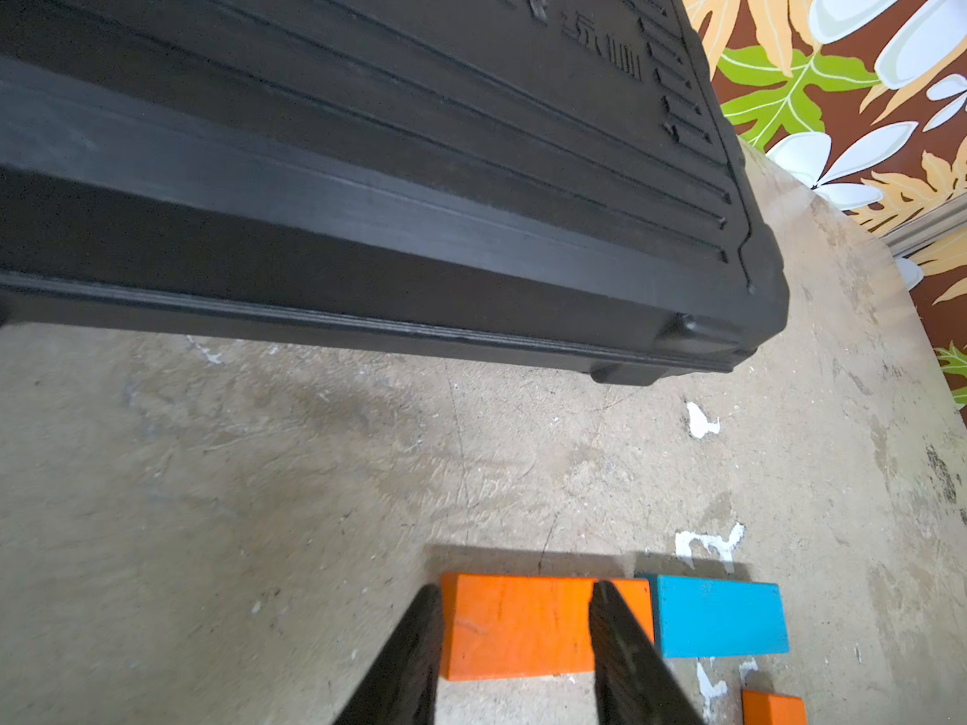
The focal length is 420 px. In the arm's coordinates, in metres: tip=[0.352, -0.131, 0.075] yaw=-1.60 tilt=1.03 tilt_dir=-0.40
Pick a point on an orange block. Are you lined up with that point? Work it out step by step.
Orange block: pixel (524, 624)
Where the gripper would land, going straight down: (426, 602)
Offset right in the image ≈ 0.030 m
Offset up in the image ≈ -0.007 m
Image right, in the arm's axes = (cos(yaw), sin(yaw)) = (cos(-1.60), sin(-1.60)) = (-0.029, -1.000)
Image up, in the arm's axes = (-sin(yaw), cos(yaw)) = (1.000, -0.029)
Move = offset right * image right + offset up * image up = 0.030 * (-0.029, -1.000) + (-0.007) * (1.000, -0.029) = (-0.008, -0.030) m
New position = tip + move = (0.352, -0.131) + (-0.008, -0.030) = (0.344, -0.161) m
Length of the move = sqrt((-0.008)^2 + (-0.030)^2) = 0.031 m
Lined up (within 0.02 m)? 0.031 >= 0.02, so no
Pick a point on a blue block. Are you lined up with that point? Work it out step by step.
Blue block: pixel (719, 618)
Where the gripper would land, going straight down: (426, 602)
Offset right in the image ≈ 0.134 m
Offset up in the image ≈ -0.008 m
Image right, in the arm's axes = (cos(yaw), sin(yaw)) = (cos(-1.60), sin(-1.60)) = (-0.029, -1.000)
Image up, in the arm's axes = (-sin(yaw), cos(yaw)) = (1.000, -0.029)
Move = offset right * image right + offset up * image up = 0.134 * (-0.029, -1.000) + (-0.008) * (1.000, -0.029) = (-0.012, -0.134) m
New position = tip + move = (0.352, -0.131) + (-0.012, -0.134) = (0.340, -0.265) m
Length of the move = sqrt((-0.012)^2 + (-0.134)^2) = 0.135 m
Lined up (within 0.02 m)? 0.135 >= 0.02, so no
